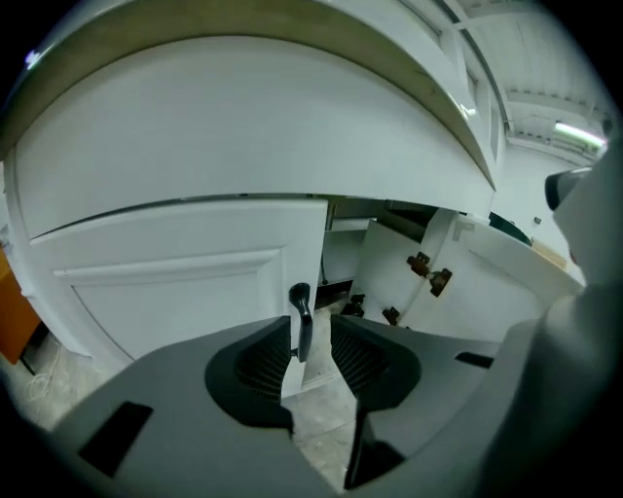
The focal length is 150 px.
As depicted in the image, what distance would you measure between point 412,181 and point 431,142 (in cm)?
4.9

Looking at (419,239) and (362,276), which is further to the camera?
(362,276)

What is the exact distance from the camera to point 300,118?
60 millimetres

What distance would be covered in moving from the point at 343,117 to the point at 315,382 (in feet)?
1.753

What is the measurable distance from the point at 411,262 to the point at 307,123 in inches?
13.74

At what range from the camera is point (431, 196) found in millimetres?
123

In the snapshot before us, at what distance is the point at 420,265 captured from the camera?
28.5 cm

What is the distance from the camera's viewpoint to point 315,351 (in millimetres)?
401

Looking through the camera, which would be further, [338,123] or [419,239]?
[419,239]

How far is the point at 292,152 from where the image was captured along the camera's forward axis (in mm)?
67

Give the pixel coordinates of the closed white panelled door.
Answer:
(185,283)

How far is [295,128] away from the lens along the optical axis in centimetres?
6.2

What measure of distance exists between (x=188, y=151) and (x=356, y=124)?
0.091m

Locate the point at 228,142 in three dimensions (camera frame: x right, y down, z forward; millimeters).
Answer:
(-38, -49, 54)

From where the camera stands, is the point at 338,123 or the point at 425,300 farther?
the point at 425,300

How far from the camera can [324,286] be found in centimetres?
74.9

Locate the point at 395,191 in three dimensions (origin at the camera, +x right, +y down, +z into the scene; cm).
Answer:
(6.6, -4.5, 10.2)

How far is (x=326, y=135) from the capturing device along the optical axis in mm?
69
